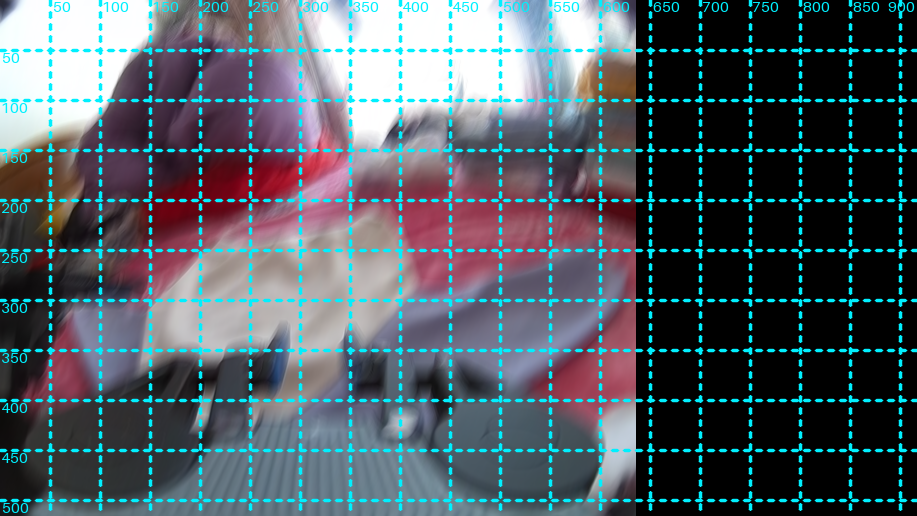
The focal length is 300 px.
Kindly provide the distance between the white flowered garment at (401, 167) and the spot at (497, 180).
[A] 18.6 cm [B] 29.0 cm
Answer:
[A]
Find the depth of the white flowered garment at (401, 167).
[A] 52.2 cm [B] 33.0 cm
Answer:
[A]
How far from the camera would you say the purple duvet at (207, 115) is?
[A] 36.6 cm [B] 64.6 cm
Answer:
[B]
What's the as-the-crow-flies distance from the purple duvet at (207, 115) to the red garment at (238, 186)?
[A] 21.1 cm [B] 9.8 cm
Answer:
[A]
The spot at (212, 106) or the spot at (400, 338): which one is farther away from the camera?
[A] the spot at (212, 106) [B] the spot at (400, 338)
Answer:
[A]
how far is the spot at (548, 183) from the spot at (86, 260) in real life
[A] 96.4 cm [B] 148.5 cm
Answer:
[A]
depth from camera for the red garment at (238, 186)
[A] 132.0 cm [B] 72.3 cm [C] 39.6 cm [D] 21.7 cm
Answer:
[B]
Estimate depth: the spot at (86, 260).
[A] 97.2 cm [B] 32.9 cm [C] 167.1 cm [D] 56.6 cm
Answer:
[D]
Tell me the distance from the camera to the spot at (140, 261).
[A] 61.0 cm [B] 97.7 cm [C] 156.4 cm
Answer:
[A]
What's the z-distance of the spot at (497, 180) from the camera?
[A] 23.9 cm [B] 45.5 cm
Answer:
[B]
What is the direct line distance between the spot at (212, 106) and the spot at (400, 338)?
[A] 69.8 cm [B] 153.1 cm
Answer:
[A]
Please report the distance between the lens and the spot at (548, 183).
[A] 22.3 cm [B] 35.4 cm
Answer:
[B]
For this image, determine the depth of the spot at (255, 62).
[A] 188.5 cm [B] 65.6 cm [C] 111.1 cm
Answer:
[B]
